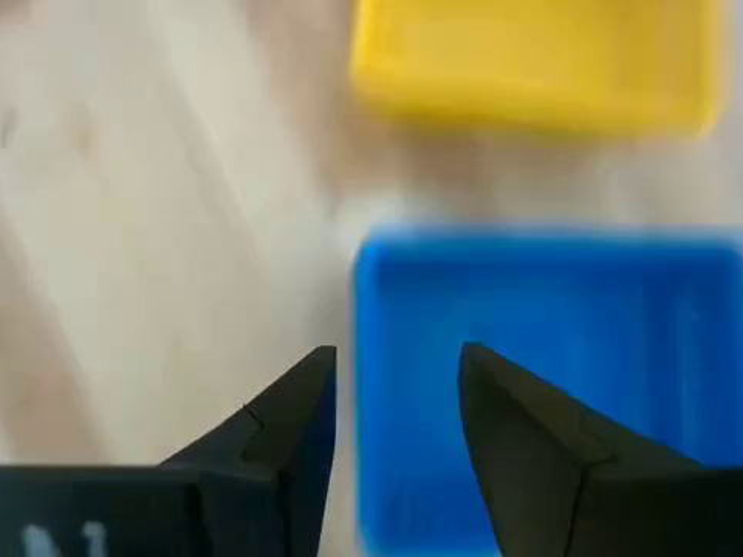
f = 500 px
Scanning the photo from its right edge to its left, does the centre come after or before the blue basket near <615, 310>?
after
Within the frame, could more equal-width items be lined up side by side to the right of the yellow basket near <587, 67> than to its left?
no
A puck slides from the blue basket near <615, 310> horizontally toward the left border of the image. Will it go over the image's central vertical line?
yes
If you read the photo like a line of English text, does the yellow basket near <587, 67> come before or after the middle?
after
